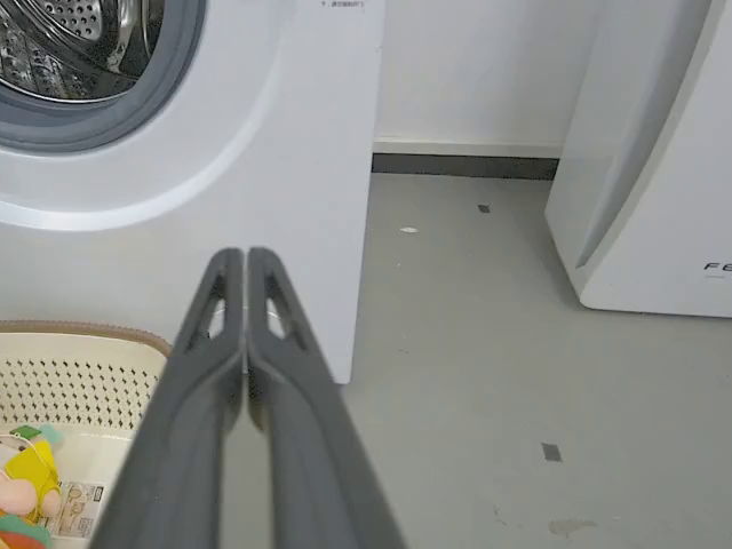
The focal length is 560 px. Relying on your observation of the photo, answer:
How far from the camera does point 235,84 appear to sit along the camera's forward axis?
1.440 ft

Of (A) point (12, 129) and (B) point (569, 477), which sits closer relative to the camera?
(A) point (12, 129)

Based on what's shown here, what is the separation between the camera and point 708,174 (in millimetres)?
666

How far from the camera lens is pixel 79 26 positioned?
73.4 cm

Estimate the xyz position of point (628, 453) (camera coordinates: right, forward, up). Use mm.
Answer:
(270, 678, -186)

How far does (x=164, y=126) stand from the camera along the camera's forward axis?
0.46m

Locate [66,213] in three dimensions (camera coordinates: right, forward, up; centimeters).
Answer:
(-29.8, 51.8, 6.1)

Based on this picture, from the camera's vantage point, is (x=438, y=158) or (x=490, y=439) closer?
(x=490, y=439)

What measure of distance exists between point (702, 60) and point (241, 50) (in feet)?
1.44

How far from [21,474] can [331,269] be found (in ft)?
1.16

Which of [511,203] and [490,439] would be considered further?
[511,203]

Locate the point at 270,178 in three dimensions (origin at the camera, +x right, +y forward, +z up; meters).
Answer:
(-0.081, 0.479, 0.083)

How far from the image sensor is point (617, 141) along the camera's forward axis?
717mm

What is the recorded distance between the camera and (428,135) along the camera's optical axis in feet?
3.30

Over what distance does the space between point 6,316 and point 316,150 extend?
433 mm

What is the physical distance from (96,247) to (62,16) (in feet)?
1.40

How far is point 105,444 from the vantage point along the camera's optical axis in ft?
1.93

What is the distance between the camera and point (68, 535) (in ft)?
1.68

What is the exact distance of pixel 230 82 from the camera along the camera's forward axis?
0.44m

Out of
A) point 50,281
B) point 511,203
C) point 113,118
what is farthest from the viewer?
point 511,203

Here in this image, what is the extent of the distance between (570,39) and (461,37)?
0.16 meters

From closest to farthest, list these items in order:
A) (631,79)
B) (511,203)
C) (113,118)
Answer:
(113,118) → (631,79) → (511,203)

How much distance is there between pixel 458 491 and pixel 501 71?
63.6 centimetres
